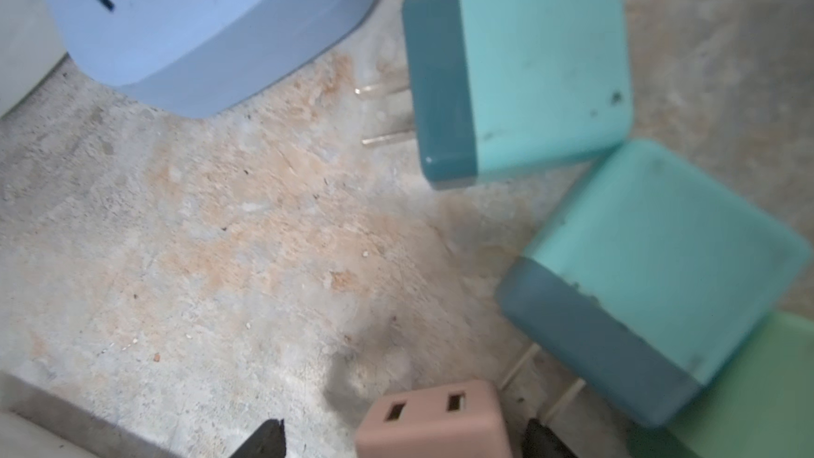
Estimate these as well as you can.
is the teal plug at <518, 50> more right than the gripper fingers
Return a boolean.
True
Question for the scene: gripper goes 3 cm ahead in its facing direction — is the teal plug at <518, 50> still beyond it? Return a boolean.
False
